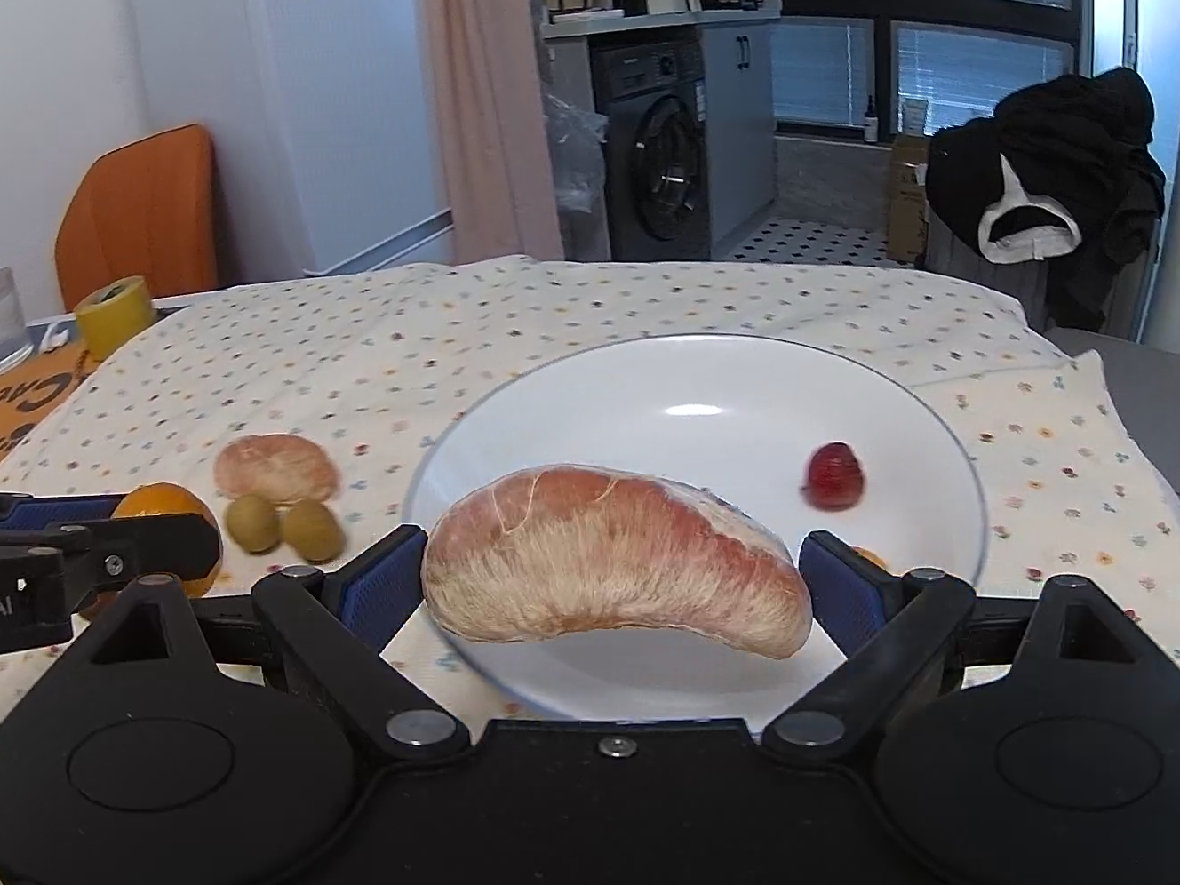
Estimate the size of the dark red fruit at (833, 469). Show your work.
Physical size ≈ 2.7 cm
Opposite edges: (833, 442), (833, 510)
Size in the image = 510 - 442 = 68 px
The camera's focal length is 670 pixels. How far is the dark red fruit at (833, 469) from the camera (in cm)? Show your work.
Depth = focal length · physical size / size in the image = 670 · 2.7 / 68 = 26.6 cm
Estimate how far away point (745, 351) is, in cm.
30.3
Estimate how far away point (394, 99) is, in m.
1.047
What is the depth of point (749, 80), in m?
2.262
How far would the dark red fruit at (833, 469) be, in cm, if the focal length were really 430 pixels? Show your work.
Depth = focal length · physical size / size in the image = 430 · 2.7 / 68 = 17.1 cm
